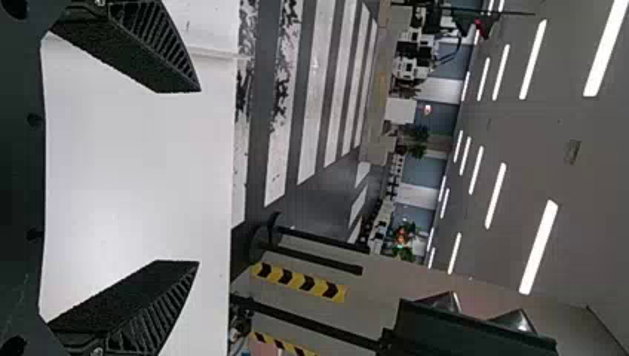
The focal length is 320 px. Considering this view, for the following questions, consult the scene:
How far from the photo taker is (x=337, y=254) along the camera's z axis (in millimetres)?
3191

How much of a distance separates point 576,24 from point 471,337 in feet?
14.509

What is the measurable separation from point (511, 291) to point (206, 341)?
2.896 meters

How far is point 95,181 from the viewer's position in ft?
1.247

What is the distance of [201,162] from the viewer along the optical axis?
1.830ft

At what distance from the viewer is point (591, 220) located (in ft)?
9.267

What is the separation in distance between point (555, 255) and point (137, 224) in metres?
4.029

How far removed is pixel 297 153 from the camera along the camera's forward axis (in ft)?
10.417

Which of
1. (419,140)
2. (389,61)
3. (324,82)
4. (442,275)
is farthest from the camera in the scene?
(419,140)

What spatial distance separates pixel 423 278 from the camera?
9.251ft

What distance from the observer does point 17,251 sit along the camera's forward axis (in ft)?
0.379

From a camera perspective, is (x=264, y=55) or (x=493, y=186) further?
(x=493, y=186)

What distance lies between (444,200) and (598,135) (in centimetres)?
996.8

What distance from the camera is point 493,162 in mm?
6633

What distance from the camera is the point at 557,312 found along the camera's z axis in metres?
2.522

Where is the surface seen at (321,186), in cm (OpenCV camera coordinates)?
(8.5, 12.7, 426.9)

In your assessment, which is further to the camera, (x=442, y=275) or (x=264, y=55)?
(x=442, y=275)

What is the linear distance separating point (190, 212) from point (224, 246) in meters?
0.159

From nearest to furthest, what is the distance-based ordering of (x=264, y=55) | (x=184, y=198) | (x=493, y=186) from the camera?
(x=184, y=198) < (x=264, y=55) < (x=493, y=186)

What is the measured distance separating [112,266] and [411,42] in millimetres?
9057

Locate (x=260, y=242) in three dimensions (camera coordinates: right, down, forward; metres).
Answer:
(-0.443, 0.539, 2.628)

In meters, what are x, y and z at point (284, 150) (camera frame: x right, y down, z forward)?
(-0.270, -0.229, 2.842)

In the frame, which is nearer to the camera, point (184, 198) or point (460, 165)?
point (184, 198)
